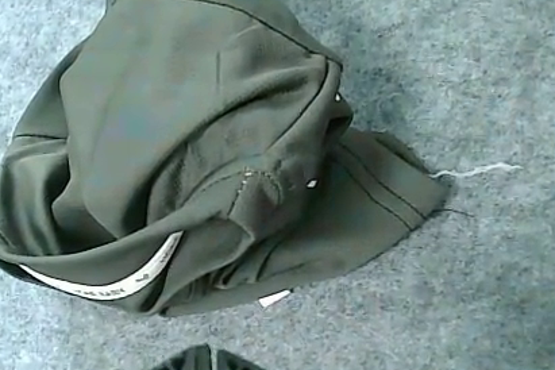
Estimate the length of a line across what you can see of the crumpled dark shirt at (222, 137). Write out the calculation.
Physical span ~ 13.2 cm
Opposite edges: (57, 289), (323, 46)
Span in pixels = sqrt((323 - 57)**2 + (289 - 46)**2) = 360 px
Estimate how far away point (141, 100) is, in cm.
20.3
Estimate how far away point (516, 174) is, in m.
0.226
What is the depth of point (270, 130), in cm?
18.6
